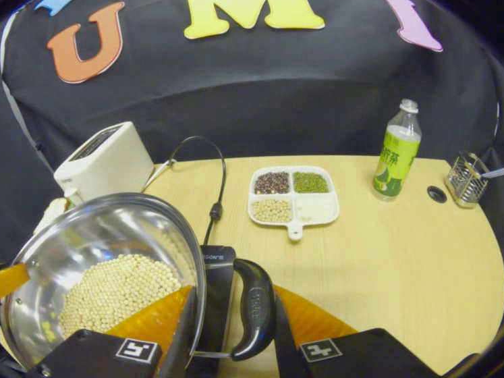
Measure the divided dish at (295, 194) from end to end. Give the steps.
Physical span ~ 16.5 cm
Endpoints: (247, 203), (339, 203)
Span in the image = 339 - 247 = 92 px
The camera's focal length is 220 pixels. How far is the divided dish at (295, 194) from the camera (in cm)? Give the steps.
Depth = focal length * physical span / span in the image = 220 * 16.5 / 92 = 39.5 cm
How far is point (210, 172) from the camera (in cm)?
49.6
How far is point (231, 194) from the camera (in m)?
0.430
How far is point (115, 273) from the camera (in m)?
0.211
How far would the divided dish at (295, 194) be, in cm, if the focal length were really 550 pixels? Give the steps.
Depth = focal length * physical span / span in the image = 550 * 16.5 / 92 = 98.6 cm
